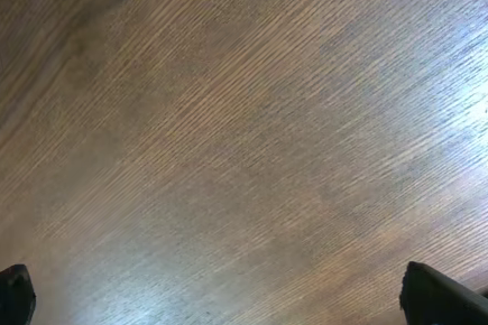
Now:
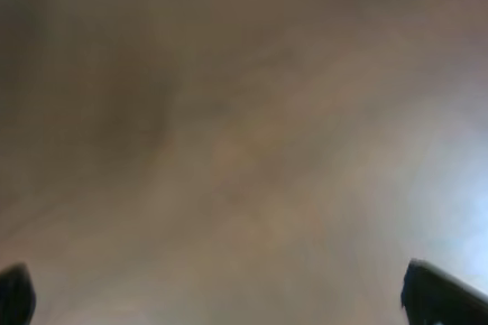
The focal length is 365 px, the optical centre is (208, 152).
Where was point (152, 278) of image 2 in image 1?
[94, 190]
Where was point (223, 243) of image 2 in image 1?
[153, 143]
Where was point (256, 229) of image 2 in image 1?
[181, 123]
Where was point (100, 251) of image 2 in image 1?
[38, 174]
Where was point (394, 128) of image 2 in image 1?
out of view
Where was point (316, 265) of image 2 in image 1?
[248, 147]
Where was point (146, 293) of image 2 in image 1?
[94, 204]
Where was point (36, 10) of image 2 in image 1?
out of view
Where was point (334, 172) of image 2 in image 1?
[248, 46]
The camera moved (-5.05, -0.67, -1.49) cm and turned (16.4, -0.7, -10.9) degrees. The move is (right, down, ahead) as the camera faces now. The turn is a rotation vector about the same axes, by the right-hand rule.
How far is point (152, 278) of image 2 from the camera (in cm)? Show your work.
Match in image 1: (94, 190)
Lens distortion: small
With the camera's turn undone = (94, 190) rotated by (-16.4, 0.7, 10.9) degrees = (76, 277)
Shift in x = 76 - 152 = -76 px
Pixels from centre = 76 - 208 = -132 px
Depth = (focal length × move right - pixels from centre × move ahead) / shift = (365 × (-5.05) - (-132) × (-1.49)) / (-76) = (-1843.25 - 196.68) / (-76) = -2039.93 / (-76) = 26.8 cm
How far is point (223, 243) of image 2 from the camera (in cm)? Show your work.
Match in image 1: (153, 143)
Lens distortion: small
With the camera's turn undone = (153, 143) rotated by (-16.4, 0.7, 10.9) degrees = (149, 239)
Shift in x = 149 - 223 = -74 px
Pixels from centre = 149 - 208 = -59 px
Depth = (focal length × move right - pixels from centre × move ahead) / shift = (365 × (-5.05) - (-59) × (-1.49)) / (-74) = (-1843.25 - 87.91) / (-74) = -1931.16 / (-74) = 26.1 cm
